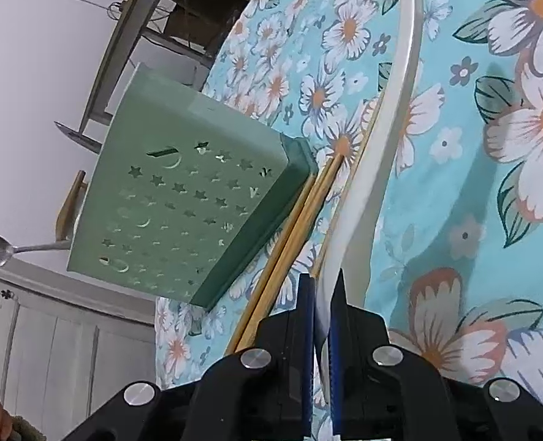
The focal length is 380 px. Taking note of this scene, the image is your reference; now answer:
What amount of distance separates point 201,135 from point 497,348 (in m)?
0.200

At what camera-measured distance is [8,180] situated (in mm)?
1326

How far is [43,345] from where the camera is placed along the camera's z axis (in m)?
1.393

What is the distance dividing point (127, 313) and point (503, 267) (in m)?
1.742

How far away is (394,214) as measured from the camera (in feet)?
0.591

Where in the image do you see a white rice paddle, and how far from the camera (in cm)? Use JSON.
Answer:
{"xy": [400, 82], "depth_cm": 11.2}

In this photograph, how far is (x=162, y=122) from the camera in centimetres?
22.0

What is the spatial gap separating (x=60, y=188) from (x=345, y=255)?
1658 mm

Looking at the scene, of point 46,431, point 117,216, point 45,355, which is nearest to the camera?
point 117,216

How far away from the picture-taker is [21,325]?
1363 mm

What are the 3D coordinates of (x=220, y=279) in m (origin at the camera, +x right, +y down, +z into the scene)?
(-0.045, 0.052, 0.326)

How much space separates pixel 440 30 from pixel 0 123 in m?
1.845

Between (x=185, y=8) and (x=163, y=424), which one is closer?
(x=163, y=424)

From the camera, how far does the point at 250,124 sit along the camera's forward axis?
26.7 centimetres

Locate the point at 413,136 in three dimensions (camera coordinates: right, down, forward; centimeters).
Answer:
(7.3, -4.3, 18.2)

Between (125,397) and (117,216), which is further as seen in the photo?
(117,216)

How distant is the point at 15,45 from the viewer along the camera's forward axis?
61.18 inches

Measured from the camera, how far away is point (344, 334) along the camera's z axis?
0.295 feet

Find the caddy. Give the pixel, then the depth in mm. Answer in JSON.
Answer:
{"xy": [179, 205], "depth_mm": 266}

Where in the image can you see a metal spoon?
(7, 251)
